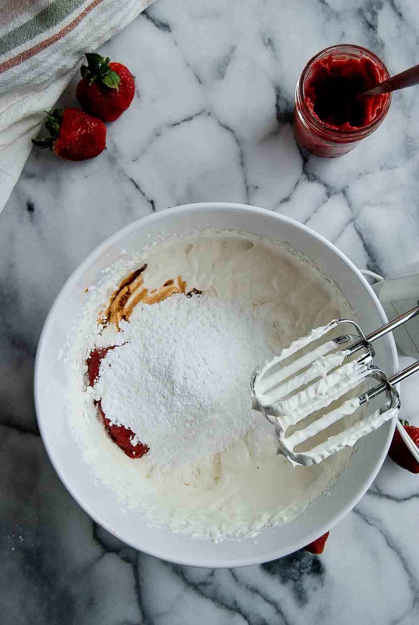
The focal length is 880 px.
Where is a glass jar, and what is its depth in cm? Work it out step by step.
Position in the image: (325, 131)
Opposite edges: (317, 155), (355, 46)
Span in the image = √((355 − 317)² + (155 − 46)²) = 115 px
True span ≈ 8.3 cm
Depth = focal length × true span / span in the image = 880 × 8.3 / 115 = 63.5 cm
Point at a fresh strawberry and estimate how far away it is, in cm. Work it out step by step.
Position in the image: (74, 134)
Opposite edges: (32, 138), (106, 139)
Span in the image = √((106 − 32)² + (139 − 138)²) = 74 px
True span ≈ 5.4 cm
Depth = focal length × true span / span in the image = 880 × 5.4 / 74 = 64.2 cm
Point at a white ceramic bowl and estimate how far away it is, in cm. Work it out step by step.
Position in the image: (109, 501)
Opposite edges: (202, 565), (207, 203)
Span in the image = √((207 − 202)² + (565 − 203)²) = 362 px
True span ≈ 24.9 cm
Depth = focal length × true span / span in the image = 880 × 24.9 / 362 = 60.5 cm
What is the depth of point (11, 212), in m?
0.662
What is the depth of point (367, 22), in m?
0.680
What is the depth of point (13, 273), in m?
0.662
